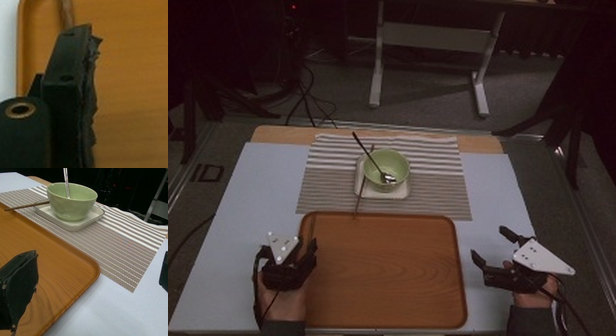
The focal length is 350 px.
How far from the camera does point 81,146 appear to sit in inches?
3.24

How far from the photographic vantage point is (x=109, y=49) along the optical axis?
190 mm

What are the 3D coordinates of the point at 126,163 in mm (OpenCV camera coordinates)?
(19, 34, 157)

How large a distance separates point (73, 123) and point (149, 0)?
153 mm

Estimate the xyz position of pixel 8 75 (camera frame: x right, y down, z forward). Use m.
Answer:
(-0.038, -0.005, 0.181)

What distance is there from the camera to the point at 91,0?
20.8 centimetres

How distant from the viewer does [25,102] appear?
76 millimetres

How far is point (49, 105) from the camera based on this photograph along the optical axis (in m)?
0.076

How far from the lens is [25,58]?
0.176m

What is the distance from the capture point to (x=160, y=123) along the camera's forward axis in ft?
0.551

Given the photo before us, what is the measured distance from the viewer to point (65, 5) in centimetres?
19.9

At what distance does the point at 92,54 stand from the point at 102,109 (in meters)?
0.079

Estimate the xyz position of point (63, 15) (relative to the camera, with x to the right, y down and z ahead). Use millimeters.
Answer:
(-11, -39, 197)

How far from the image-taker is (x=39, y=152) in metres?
0.062

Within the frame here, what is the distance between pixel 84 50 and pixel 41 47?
0.100 meters
